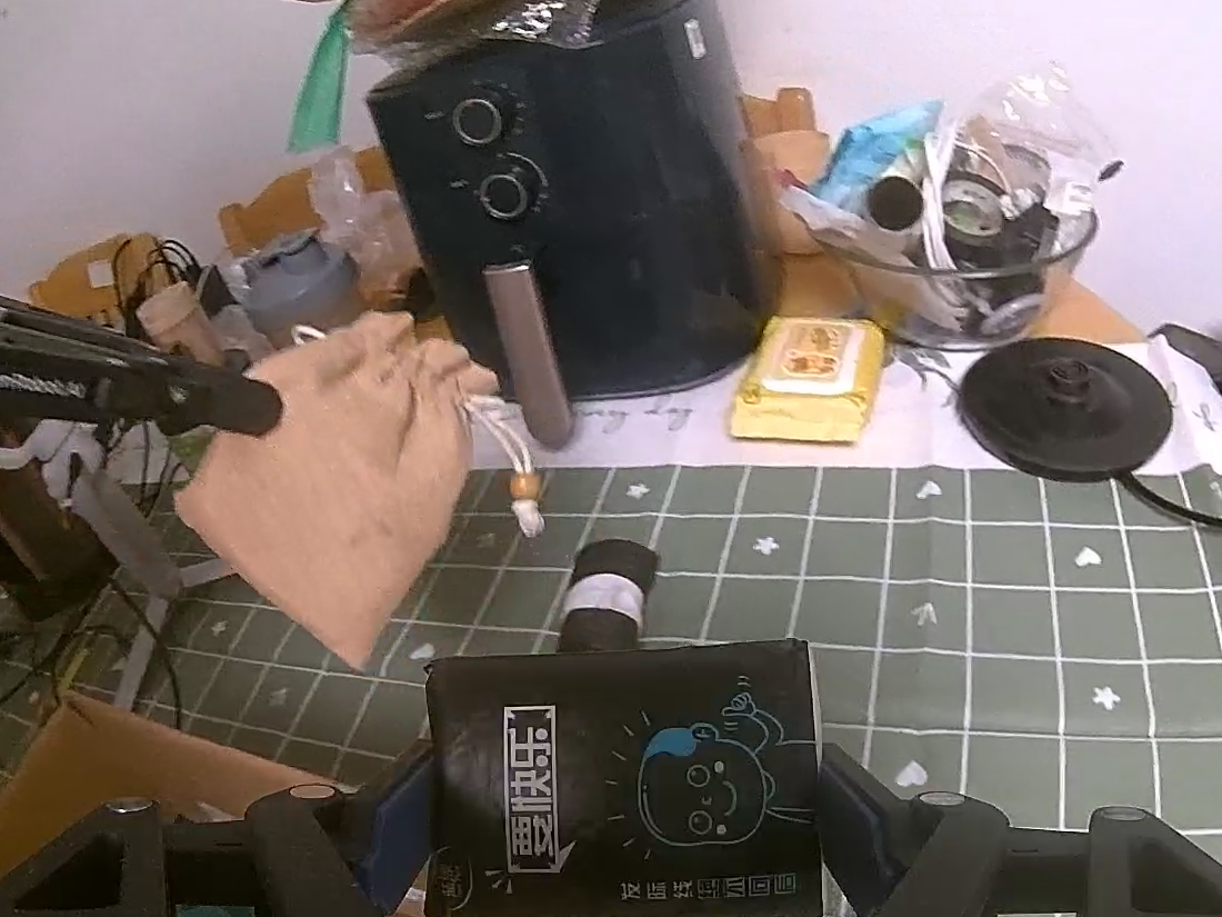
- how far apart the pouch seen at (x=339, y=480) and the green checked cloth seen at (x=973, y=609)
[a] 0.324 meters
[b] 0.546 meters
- [a]
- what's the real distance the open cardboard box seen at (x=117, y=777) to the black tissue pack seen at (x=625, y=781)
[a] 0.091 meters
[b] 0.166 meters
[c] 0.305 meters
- [c]
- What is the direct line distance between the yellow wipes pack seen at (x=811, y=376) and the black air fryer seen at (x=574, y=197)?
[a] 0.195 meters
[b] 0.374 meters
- [a]
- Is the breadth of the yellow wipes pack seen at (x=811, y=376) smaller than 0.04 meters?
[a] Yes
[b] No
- [b]
